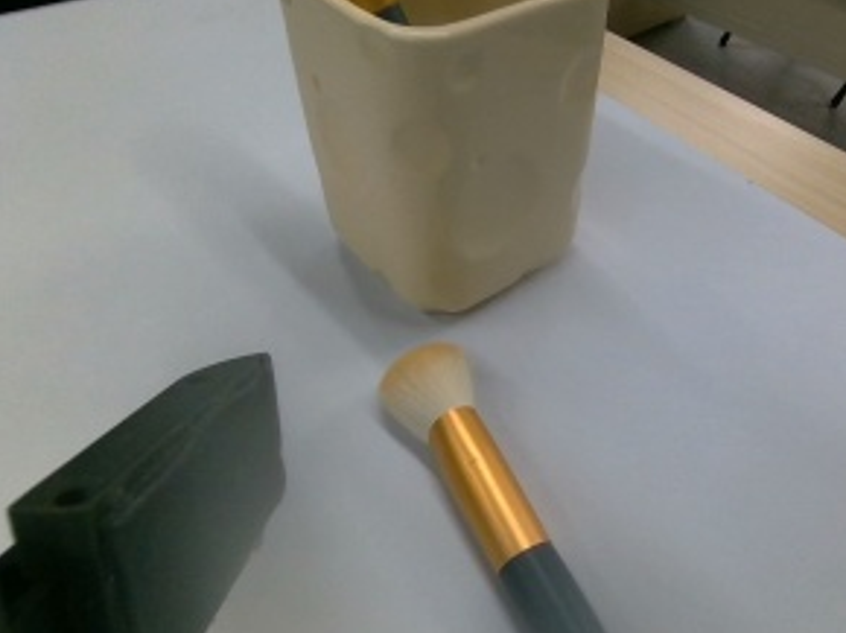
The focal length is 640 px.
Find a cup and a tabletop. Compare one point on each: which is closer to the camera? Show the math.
Cup: pixel (444, 129), depth ≈ 17.4 cm
Tabletop: pixel (91, 173), depth ≈ 28.8 cm
Comparison: 17.4 < 28.8
Closer to the camera: cup
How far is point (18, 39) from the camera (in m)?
0.37
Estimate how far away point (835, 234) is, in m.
0.28
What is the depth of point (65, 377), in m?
0.21
